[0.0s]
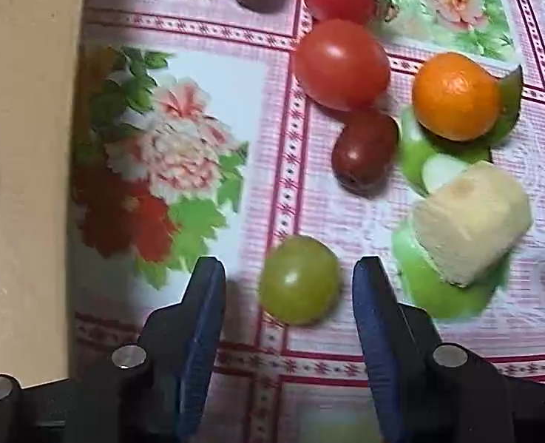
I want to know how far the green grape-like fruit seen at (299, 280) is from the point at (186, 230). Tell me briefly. Around 4 cm.
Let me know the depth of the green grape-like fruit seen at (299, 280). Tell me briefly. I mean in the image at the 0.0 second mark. Around 12 cm.
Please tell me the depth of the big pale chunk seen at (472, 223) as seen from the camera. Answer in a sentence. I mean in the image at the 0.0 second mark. The depth is 13 cm.
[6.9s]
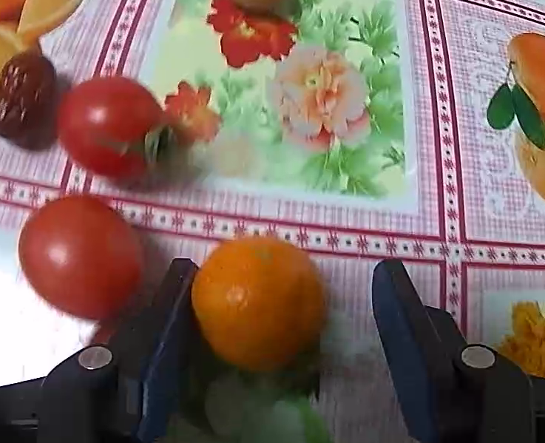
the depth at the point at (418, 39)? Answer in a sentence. The depth is 17 cm.
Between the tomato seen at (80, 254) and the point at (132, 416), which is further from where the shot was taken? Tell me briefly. the tomato seen at (80, 254)
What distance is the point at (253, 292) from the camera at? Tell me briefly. About 10 cm from the camera.
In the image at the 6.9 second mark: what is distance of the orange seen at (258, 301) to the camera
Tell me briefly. About 10 cm.
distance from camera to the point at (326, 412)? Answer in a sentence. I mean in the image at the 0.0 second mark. I'd estimate 13 cm.
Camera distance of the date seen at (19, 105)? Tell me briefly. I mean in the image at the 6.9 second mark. About 12 cm from the camera.
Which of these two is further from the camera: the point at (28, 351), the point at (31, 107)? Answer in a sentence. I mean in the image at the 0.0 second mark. The more distant is the point at (31, 107).
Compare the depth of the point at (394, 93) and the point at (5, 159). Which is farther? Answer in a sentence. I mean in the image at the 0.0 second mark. The point at (394, 93) is further.
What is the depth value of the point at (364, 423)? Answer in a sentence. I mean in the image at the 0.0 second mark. The point at (364, 423) sits about 13 cm away.
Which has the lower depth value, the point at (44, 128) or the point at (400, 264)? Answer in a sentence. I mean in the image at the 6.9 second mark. It's the point at (400, 264).
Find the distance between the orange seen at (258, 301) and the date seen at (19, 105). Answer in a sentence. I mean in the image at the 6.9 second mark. The distance is about 9 cm.
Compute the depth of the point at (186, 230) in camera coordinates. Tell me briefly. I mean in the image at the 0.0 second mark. Maybe 14 cm.
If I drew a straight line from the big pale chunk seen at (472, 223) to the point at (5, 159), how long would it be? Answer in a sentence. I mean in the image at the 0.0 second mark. I'd say 15 cm.
